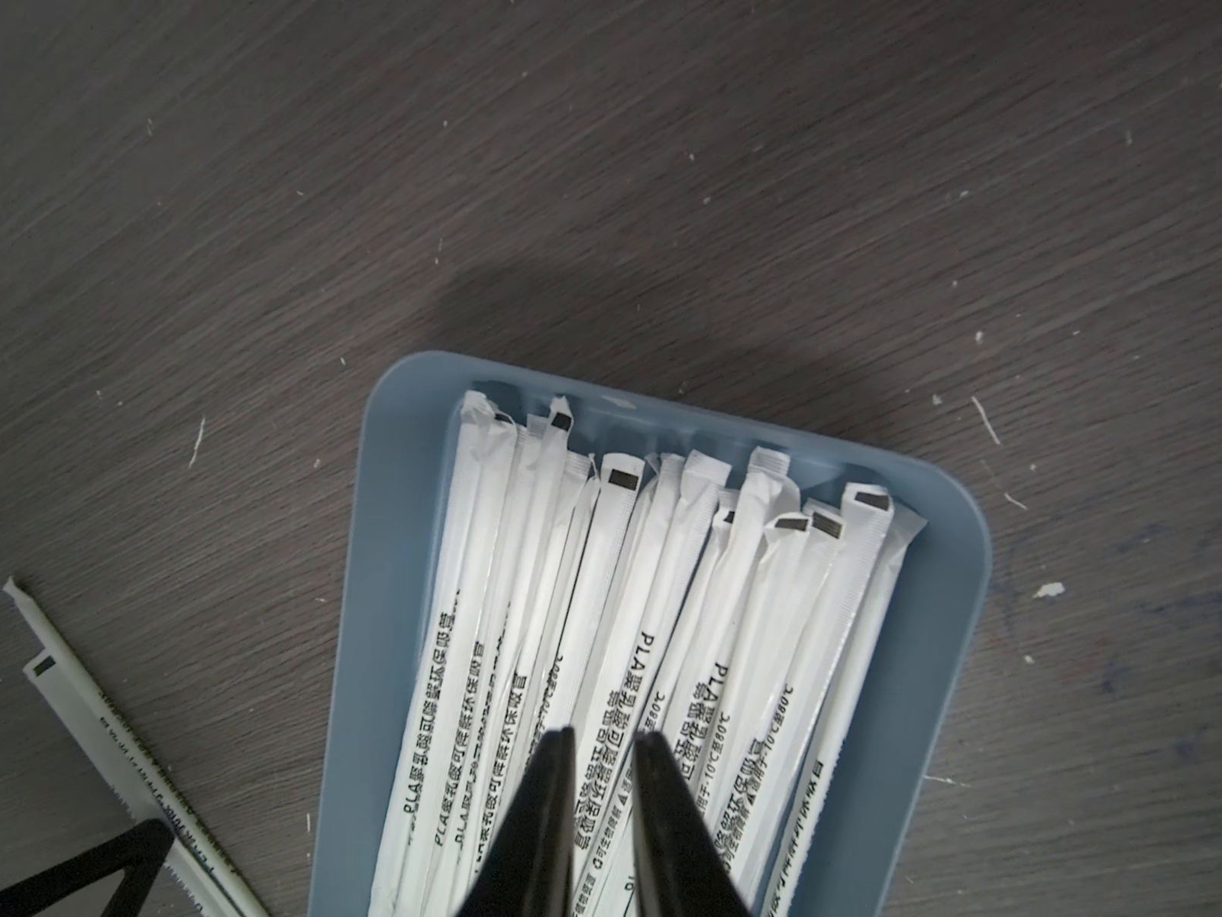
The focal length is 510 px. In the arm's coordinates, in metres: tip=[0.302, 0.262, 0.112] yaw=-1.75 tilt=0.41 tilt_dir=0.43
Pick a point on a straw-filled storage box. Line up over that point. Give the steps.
Straw-filled storage box: at (937, 633)
Spot straight below the gripper: (683, 582)
Error right in the picture ≈ 0.077 m
Error up in the picture ≈ -0.003 m
Picture right, in the arm's axes = (cos(yaw), sin(yaw)) = (cos(-1.75), sin(-1.75)) = (-0.178, -0.984)
Picture up, in the arm's axes = (-sin(yaw), cos(yaw)) = (0.984, -0.178)
Move = error right × picture right + error up × picture up = 0.077 × (-0.178, -0.984) + (-0.003) × (0.984, -0.178) = (-0.017, -0.075) m
New position = tip + move = (0.302, 0.262) + (-0.017, -0.075) = (0.285, 0.187) m
Length of the move = √((-0.017)² + (-0.075)²) = 0.077 m
Lined up to begin with (within 0.02 m)? 0.077 ≥ 0.02, so no
